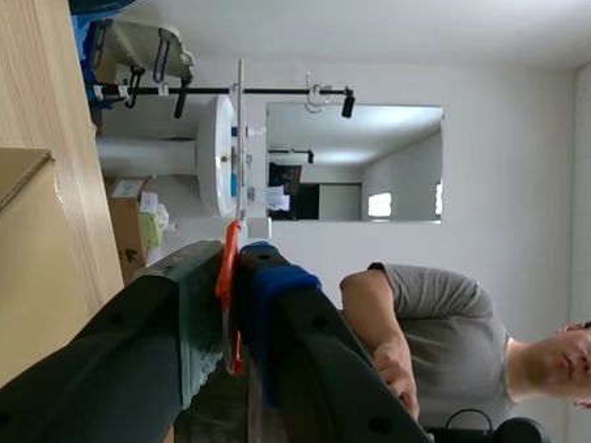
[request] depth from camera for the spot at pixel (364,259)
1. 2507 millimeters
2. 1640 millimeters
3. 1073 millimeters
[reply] 1.
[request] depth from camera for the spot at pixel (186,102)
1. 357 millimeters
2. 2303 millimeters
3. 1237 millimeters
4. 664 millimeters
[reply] 2.
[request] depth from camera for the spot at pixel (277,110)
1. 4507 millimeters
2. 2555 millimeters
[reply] 2.
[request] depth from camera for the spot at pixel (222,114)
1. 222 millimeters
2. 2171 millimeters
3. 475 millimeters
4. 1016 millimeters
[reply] 2.
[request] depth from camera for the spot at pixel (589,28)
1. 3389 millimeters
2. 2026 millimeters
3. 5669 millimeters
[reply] 2.
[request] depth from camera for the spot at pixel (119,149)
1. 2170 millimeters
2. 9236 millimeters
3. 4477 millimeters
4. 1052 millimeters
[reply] 1.
